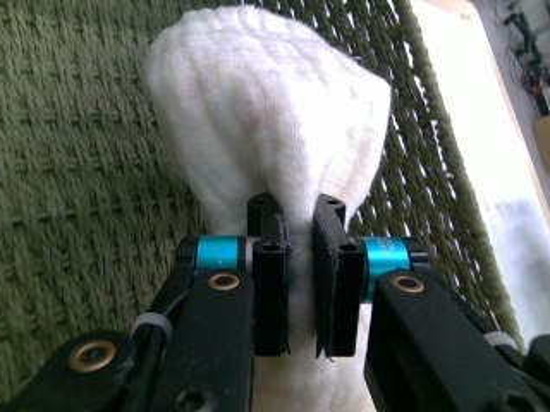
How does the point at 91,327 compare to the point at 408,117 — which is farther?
the point at 408,117

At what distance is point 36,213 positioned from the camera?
0.16m

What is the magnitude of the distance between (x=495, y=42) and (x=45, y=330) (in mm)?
3498

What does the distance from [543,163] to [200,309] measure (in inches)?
134.68

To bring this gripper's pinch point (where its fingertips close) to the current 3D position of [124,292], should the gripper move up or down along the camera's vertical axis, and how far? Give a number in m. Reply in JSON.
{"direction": "down", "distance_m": 0.034}

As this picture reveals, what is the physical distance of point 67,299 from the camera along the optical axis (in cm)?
15.6

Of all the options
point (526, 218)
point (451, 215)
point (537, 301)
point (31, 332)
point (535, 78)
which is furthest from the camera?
point (535, 78)

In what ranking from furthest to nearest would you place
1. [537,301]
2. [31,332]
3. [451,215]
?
[537,301] → [451,215] → [31,332]

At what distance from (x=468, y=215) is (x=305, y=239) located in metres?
0.10

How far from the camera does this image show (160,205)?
0.638 ft

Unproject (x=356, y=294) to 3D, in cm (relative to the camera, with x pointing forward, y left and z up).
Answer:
(8.0, -1.7, -1.9)

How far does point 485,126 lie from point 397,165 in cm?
42.6

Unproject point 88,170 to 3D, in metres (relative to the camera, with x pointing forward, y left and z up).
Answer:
(0.175, 0.090, 0.017)

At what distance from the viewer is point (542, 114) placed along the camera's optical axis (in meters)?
3.06

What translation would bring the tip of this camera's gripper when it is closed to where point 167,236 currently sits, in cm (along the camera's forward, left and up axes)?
(7.9, 6.0, -0.8)

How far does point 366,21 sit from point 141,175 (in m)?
0.14

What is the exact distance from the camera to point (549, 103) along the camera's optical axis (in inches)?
119.99

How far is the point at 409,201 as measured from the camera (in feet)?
0.61

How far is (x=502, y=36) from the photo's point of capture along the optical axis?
119.71 inches

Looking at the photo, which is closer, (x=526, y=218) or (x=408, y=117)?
(x=408, y=117)

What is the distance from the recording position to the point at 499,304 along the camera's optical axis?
0.16 m

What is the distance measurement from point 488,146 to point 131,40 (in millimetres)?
488

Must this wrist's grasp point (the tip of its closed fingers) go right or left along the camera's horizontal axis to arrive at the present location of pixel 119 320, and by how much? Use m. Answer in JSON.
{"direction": "left", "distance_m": 0.076}

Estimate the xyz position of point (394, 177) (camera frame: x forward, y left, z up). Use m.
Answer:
(0.189, -0.059, 0.014)

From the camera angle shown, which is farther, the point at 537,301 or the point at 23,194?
the point at 537,301

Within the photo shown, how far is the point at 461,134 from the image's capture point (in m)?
0.47

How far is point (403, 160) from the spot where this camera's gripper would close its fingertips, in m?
0.10
